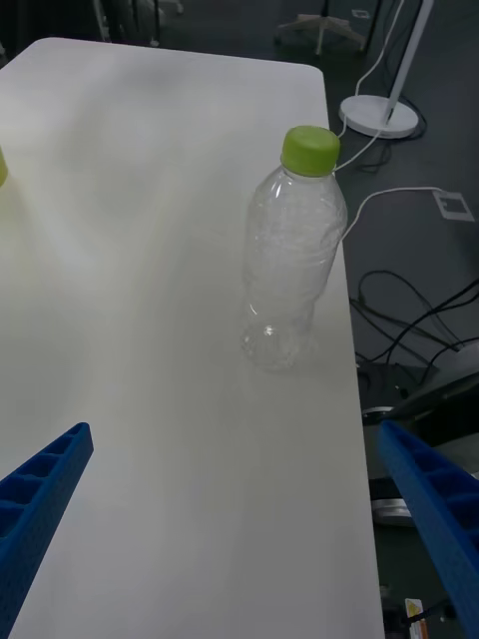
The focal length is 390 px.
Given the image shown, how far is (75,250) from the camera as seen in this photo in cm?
43.8

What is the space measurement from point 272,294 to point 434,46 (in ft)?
12.792

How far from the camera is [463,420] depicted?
1.902ft

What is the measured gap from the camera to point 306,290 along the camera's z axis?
10.72 inches

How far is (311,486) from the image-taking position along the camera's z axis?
0.976ft

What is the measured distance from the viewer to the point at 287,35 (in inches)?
124.39

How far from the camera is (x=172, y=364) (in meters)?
0.356

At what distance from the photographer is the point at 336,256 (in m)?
0.461

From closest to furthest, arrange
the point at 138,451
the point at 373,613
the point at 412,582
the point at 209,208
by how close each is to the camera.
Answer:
the point at 373,613
the point at 138,451
the point at 209,208
the point at 412,582

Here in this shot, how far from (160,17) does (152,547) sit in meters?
4.075

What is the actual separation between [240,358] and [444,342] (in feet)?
3.881

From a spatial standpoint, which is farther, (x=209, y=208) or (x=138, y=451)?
(x=209, y=208)

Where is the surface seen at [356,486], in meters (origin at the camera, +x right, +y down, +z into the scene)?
(0.091, 0.127, 0.299)

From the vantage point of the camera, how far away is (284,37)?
312.5 centimetres

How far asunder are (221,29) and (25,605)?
12.753 feet

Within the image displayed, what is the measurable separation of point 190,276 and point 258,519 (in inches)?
9.82

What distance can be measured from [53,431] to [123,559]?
11.2 cm

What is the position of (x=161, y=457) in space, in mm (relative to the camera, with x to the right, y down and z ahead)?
(-60, 106, 304)

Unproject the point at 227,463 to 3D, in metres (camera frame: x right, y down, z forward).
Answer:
(-0.009, 0.110, 0.304)

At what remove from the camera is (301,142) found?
20.8 centimetres

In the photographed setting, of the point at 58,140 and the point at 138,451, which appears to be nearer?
the point at 138,451

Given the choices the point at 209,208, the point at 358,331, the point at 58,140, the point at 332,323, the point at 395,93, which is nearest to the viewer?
the point at 332,323

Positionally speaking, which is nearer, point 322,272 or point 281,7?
point 322,272
